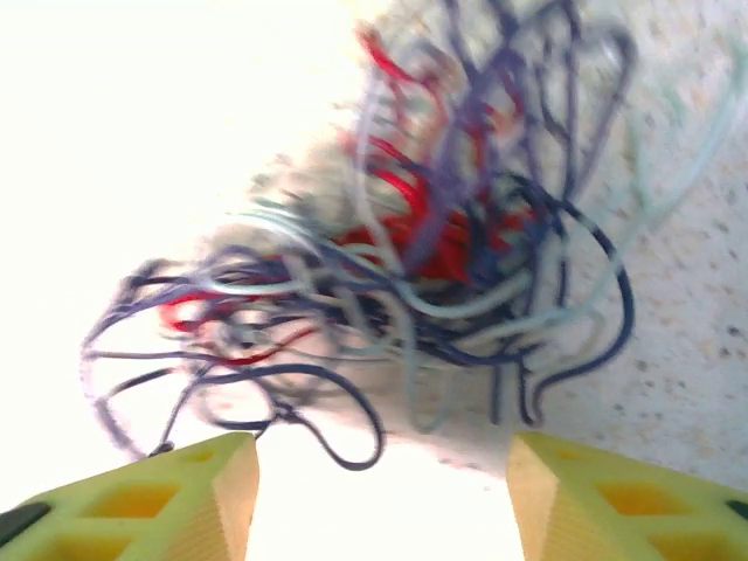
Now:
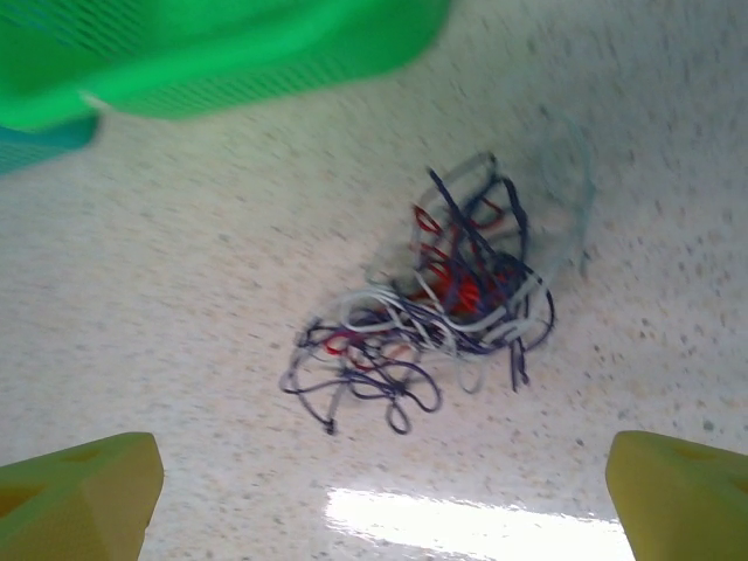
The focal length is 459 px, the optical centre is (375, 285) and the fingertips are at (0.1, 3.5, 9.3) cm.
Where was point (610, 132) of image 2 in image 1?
out of view
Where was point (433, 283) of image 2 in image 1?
[387, 212]
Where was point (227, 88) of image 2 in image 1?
out of view
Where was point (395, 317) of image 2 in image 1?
[303, 273]
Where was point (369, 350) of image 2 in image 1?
[246, 329]
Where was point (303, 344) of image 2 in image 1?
[121, 306]
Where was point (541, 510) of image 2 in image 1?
out of view
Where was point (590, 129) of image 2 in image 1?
out of view
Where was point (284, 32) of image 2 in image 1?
out of view
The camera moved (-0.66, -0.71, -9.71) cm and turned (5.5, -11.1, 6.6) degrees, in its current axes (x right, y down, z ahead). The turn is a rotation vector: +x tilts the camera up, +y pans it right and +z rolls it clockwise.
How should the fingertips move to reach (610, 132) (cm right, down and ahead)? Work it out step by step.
Match in image 1: out of view, so can't triangulate
Estimated depth ≈ 18.9 cm
Right of the camera ≈ 9.8 cm
Down from the camera ≈ -6.4 cm
From the fingertips = (right, down, depth) − fingertips = (9.8, -6.4, 18.9) − (0.1, 3.5, 9.3) = (9.7, -9.9, 9.6) cm
Between the fingers? no
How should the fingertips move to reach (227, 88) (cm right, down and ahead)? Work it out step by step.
Match in image 1: out of view, so can't triangulate
Estimated depth ≈ 21.4 cm
Right of the camera ≈ -7.0 cm
Down from the camera ≈ -9.3 cm
From the fingertips = (right, down, depth) − fingertips = (-7.0, -9.3, 21.4) − (0.1, 3.5, 9.3) = (-7.1, -12.8, 12.1) cm
Between the fingers? no
